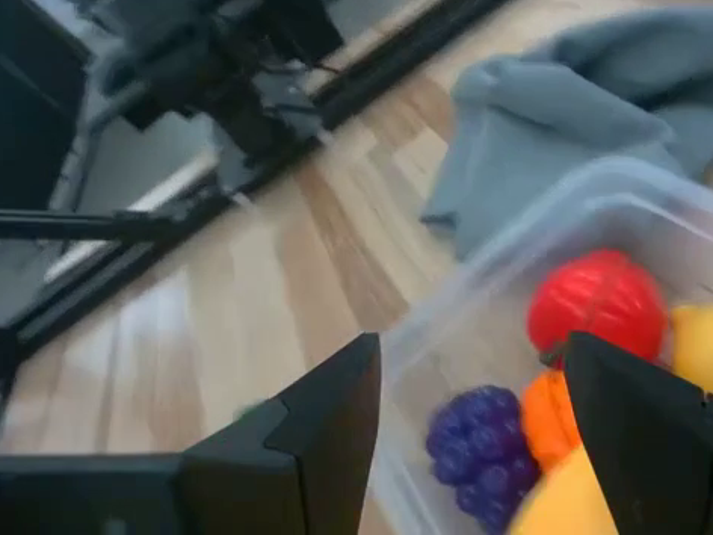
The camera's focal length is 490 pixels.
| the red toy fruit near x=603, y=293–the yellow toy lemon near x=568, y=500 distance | 8.4 cm |
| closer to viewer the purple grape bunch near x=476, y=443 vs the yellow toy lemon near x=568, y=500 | The yellow toy lemon |
